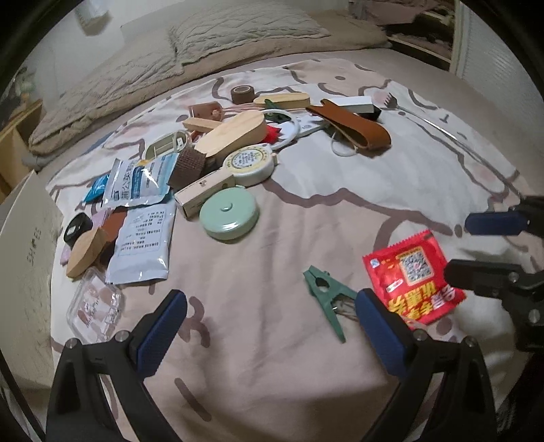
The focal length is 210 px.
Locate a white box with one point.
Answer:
(24, 272)

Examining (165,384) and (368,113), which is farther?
(368,113)

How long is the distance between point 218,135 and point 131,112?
54.3 cm

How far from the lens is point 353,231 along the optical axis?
0.483 ft

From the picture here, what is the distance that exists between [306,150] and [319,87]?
7.88 inches

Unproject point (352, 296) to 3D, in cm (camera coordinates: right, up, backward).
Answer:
(5.2, -4.1, -11.9)

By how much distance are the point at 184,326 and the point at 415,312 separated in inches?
6.23

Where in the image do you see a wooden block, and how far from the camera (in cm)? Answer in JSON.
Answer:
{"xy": [235, 134], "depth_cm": 20.3}

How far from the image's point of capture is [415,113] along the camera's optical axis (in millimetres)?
240

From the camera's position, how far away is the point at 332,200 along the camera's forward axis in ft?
0.544

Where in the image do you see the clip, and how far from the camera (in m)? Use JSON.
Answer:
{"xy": [326, 296], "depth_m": 0.122}

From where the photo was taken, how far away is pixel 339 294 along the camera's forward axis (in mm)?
122

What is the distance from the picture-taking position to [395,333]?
2.58 inches

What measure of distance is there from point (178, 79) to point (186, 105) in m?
0.369

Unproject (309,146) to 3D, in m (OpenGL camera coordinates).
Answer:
(0.043, 0.092, -0.209)

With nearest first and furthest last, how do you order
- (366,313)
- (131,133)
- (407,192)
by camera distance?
(366,313) < (407,192) < (131,133)

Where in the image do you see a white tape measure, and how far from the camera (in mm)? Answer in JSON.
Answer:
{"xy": [250, 162], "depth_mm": 189}

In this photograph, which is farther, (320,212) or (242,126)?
(242,126)

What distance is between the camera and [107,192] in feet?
0.610

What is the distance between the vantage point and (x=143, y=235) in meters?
0.164

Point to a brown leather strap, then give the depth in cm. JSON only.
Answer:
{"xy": [354, 126], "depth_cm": 18.8}

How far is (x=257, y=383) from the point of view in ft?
0.331

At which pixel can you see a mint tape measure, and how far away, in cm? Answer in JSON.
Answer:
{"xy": [230, 218], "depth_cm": 15.8}
